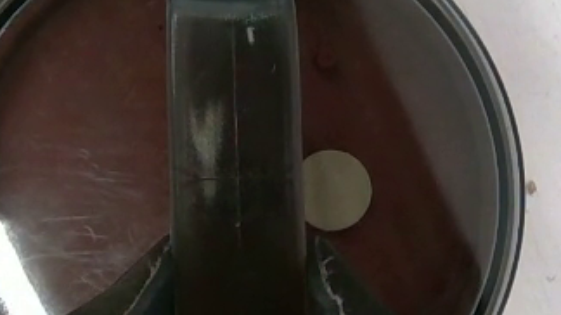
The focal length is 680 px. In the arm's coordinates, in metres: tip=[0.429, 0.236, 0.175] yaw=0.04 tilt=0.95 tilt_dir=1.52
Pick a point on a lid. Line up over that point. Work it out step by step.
Lid: pixel (42, 192)
Spot straight below the gripper: (247, 251)
Error right in the picture ≈ -0.046 m
Error up in the picture ≈ 0.013 m
Picture right, in the arm's axes = (cos(yaw), sin(yaw)) = (cos(0.04), sin(0.04)) = (0.999, 0.040)
Picture up, in the arm's axes = (-sin(yaw), cos(yaw)) = (-0.040, 0.999)
Move = error right * picture right + error up * picture up = -0.046 * (0.999, 0.040) + 0.013 * (-0.040, 0.999) = (-0.046, 0.011) m
New position = tip + move = (0.429, 0.236) + (-0.046, 0.011) = (0.383, 0.247) m
Distance to move = sqrt((-0.046)^2 + 0.011^2) = 0.047 m
Lined up already (within 0.02 m)? 0.047 >= 0.02, so no
